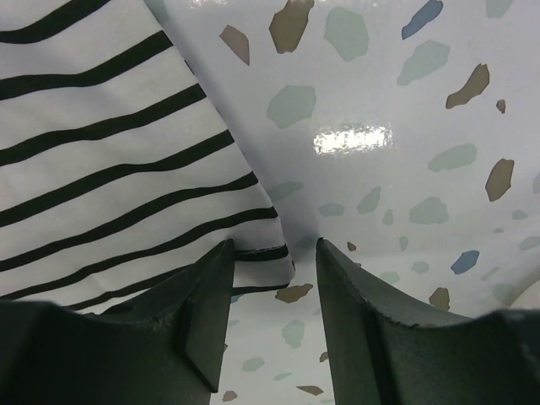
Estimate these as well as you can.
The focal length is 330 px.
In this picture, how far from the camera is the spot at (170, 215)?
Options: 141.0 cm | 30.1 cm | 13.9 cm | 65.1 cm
13.9 cm
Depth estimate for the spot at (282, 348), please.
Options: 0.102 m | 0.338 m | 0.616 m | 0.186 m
0.186 m
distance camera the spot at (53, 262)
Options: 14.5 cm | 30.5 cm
14.5 cm
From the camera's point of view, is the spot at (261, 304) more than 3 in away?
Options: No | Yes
Yes
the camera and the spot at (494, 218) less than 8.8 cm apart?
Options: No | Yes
No
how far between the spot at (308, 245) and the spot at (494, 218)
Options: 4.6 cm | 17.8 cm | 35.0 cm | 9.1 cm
9.1 cm
